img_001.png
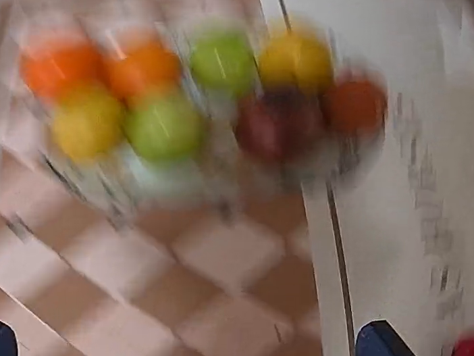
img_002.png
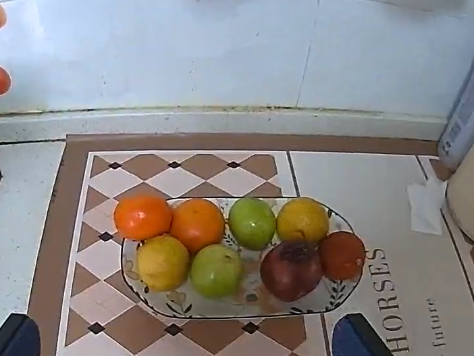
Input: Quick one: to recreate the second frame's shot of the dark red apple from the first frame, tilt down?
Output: No.
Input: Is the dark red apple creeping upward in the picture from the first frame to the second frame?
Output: No.
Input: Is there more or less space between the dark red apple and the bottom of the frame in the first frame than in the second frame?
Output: More.
